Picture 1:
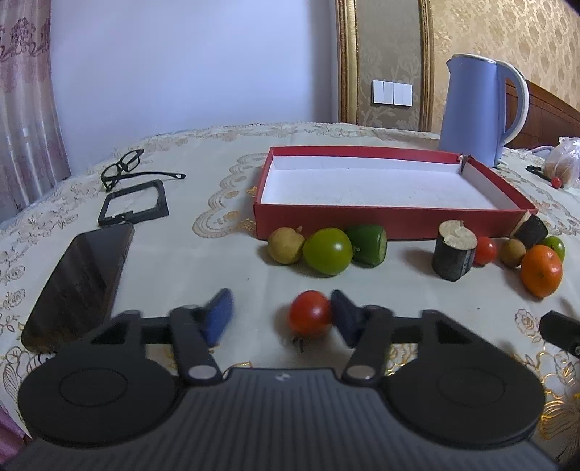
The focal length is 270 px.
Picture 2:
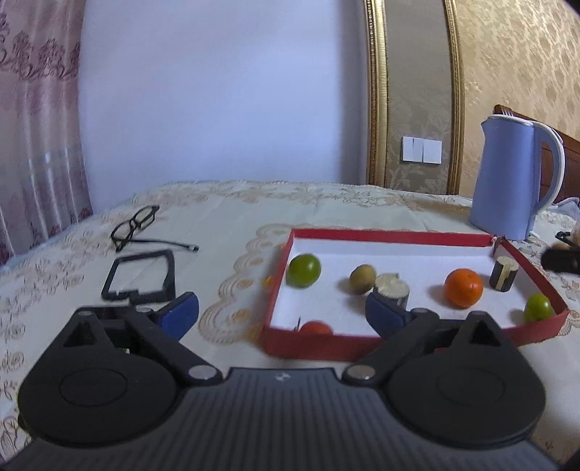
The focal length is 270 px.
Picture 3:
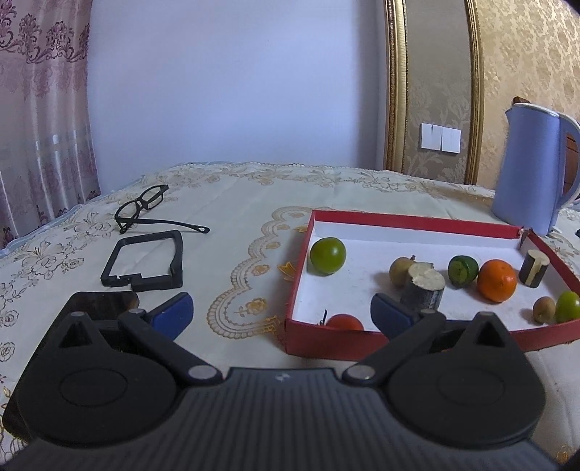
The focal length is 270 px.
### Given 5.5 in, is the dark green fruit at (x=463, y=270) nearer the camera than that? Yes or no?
no

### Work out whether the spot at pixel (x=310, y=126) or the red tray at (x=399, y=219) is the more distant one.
spot at pixel (x=310, y=126)

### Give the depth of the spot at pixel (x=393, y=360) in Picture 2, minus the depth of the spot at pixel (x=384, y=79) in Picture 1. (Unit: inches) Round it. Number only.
-31

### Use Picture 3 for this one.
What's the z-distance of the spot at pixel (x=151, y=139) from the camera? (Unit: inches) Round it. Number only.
38

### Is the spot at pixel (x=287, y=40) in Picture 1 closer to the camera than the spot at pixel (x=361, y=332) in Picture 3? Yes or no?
no

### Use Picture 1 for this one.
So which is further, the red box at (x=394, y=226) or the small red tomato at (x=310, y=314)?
red box

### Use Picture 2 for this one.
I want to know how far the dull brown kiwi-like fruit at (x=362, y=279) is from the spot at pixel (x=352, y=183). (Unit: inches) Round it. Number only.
32

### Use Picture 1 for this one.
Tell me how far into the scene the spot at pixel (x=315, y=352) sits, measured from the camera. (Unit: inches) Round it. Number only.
5

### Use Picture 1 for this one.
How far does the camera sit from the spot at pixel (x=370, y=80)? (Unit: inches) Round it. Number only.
34

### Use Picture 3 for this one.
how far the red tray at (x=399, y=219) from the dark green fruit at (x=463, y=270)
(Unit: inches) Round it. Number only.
4

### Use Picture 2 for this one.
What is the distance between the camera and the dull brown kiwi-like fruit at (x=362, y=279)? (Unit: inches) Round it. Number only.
10

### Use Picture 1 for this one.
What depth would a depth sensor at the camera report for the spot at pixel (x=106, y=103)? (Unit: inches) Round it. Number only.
34

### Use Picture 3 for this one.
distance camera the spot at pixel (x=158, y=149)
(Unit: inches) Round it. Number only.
38

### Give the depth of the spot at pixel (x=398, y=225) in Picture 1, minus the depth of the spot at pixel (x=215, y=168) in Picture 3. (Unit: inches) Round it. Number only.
-18

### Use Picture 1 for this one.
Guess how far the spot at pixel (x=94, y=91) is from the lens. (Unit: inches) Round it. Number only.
32

